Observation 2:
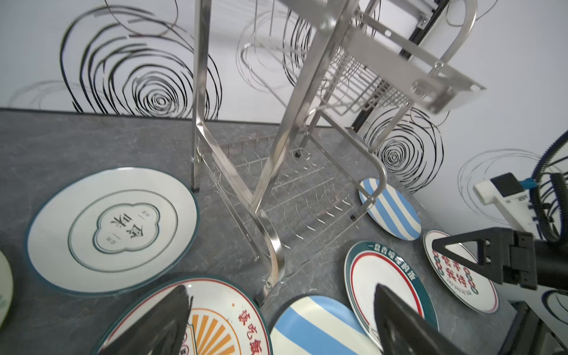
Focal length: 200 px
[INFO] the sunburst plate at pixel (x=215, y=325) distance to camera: 26.9 centimeters
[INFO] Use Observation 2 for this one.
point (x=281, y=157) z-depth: 17.8 centimeters
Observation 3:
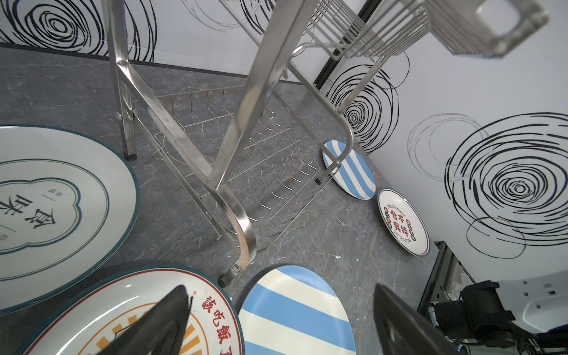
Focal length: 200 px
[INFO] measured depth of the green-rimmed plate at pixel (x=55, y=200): 23.2 centimeters
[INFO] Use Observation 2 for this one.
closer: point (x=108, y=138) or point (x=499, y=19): Point (x=108, y=138)
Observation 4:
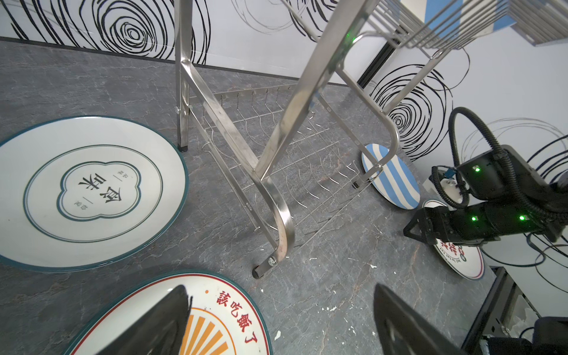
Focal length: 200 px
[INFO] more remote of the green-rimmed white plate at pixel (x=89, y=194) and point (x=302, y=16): Point (x=302, y=16)
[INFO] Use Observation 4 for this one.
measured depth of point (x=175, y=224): 27.6 centimeters
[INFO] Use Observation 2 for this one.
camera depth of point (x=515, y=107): 52.0 centimeters
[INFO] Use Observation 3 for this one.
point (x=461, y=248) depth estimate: 64.0 centimeters
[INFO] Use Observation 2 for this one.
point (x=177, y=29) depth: 42.4 centimeters
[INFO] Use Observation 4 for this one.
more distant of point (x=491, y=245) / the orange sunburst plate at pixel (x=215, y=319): Point (x=491, y=245)
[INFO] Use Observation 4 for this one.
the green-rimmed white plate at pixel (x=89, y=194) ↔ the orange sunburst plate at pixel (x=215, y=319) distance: 21.4 centimeters
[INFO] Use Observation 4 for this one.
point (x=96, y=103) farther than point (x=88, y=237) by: 8.9 centimeters
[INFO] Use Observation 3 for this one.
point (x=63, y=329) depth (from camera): 18.7 centimeters
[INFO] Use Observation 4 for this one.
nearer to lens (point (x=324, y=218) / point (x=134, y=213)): Point (x=134, y=213)
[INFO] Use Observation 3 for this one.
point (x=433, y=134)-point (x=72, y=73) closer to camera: Point (x=72, y=73)
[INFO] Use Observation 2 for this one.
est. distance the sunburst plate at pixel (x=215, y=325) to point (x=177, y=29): 52.8 centimeters
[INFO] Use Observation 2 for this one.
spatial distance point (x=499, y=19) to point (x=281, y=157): 78.6 centimeters
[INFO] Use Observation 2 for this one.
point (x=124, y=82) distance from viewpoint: 44.6 centimeters
